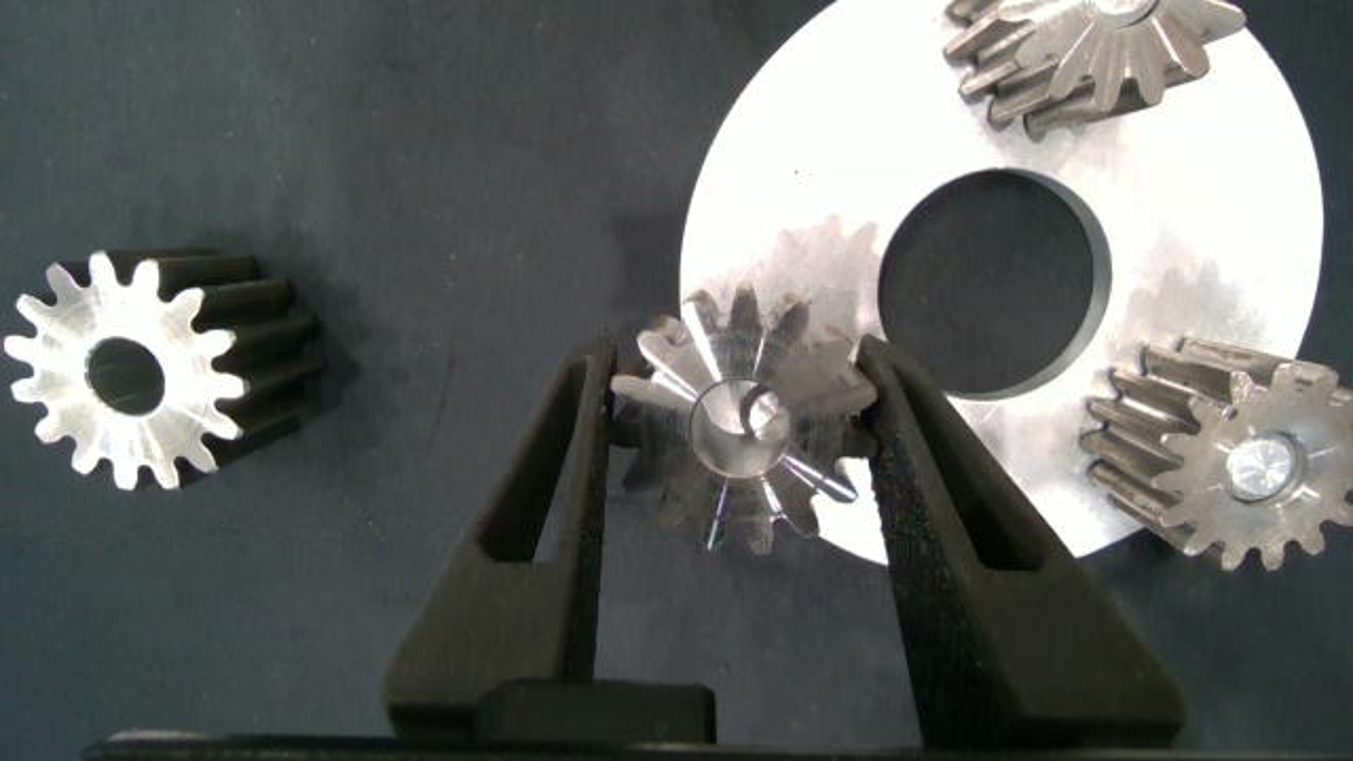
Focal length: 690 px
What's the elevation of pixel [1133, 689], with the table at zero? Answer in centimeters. 10.3 centimeters
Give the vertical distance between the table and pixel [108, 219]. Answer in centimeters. 0.0 centimeters
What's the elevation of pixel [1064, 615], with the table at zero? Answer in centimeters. 9.5 centimeters
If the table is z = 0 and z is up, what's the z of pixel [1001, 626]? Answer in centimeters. 9.6 centimeters
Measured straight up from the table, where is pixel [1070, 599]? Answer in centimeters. 9.3 centimeters
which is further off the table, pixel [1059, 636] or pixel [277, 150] pixel [1059, 636]
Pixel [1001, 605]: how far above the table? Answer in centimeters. 9.4 centimeters
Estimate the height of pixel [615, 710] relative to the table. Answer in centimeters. 10.8 centimeters
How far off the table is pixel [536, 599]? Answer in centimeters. 9.5 centimeters
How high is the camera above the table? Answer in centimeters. 16.0 centimeters
